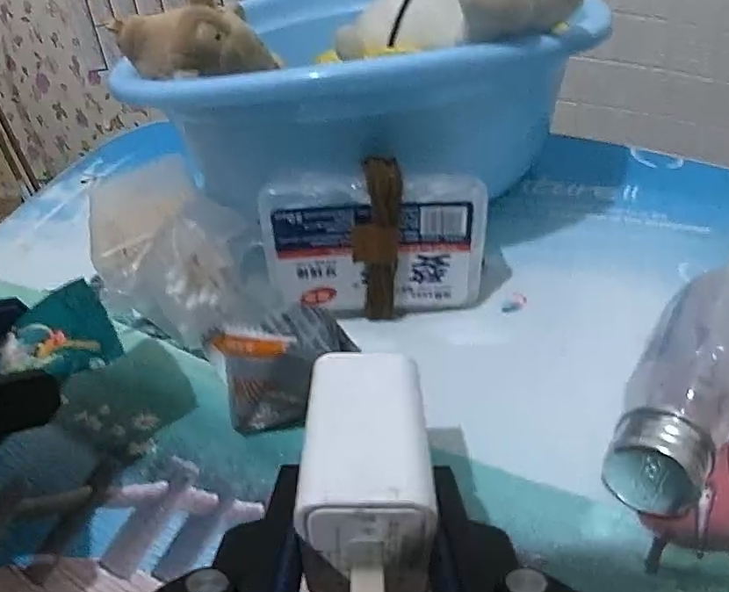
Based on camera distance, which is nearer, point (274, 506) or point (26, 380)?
point (274, 506)

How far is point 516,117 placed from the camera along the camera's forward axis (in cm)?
21.3

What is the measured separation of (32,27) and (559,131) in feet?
4.08

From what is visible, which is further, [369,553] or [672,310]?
[672,310]

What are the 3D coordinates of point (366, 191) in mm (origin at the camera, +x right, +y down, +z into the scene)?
(1, -35, 178)

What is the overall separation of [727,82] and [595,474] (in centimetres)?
73.1

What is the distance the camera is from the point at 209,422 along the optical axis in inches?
7.17

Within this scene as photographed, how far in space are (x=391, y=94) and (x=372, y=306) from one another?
78 millimetres

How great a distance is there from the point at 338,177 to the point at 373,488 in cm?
11.9

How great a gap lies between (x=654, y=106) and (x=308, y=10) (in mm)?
578

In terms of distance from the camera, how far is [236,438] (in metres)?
0.17

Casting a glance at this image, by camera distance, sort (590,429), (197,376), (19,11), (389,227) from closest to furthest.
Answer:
(590,429)
(389,227)
(197,376)
(19,11)

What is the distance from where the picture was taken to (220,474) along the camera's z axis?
165 millimetres

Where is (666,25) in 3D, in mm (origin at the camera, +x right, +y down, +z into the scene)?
(412, -382, 593)

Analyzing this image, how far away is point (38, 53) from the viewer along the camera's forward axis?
3.620 ft

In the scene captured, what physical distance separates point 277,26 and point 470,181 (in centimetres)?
24.1

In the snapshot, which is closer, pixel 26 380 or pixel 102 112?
pixel 26 380

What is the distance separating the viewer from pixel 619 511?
0.447ft

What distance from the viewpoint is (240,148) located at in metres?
0.20

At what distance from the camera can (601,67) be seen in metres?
0.68

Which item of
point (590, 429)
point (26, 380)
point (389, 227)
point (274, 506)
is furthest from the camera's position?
point (389, 227)

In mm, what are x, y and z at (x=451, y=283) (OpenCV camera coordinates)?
(32, -5, 200)

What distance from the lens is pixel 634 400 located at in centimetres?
13.9
